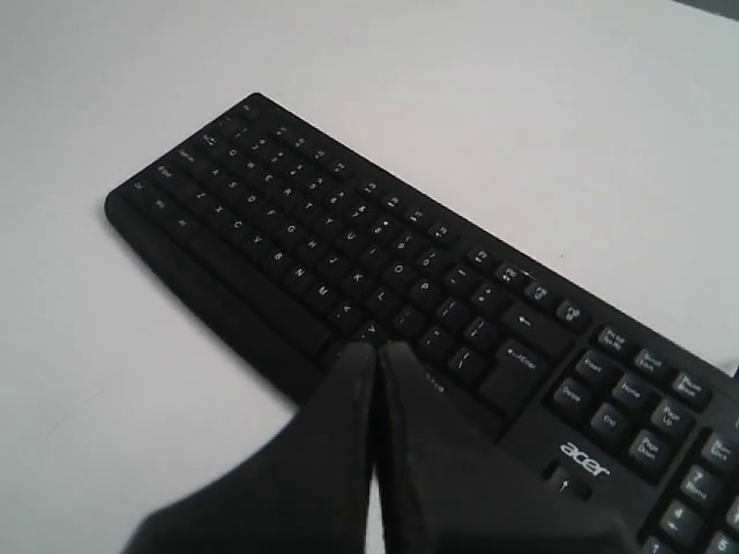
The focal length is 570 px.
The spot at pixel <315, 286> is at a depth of 32 cm.
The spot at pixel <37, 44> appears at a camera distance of 51 cm.
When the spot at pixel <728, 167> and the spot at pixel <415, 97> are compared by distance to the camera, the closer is the spot at pixel <728, 167>.
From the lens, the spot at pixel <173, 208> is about 37 cm away.
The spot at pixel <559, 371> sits 28 cm from the camera.
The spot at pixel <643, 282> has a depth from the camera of 33 cm.
